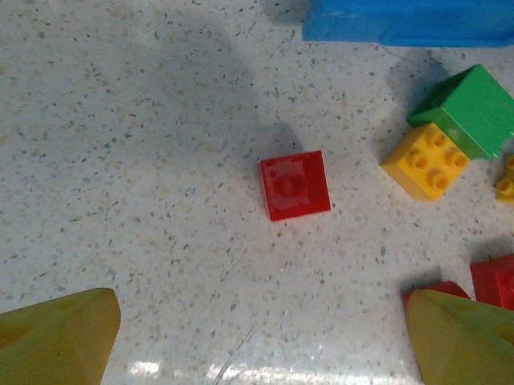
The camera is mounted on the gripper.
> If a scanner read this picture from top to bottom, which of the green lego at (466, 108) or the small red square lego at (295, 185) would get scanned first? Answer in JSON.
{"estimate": "the green lego"}
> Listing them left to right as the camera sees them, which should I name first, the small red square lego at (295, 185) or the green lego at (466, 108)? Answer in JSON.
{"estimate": "the small red square lego"}
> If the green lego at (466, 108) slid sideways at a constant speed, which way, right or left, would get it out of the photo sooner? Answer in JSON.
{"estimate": "right"}
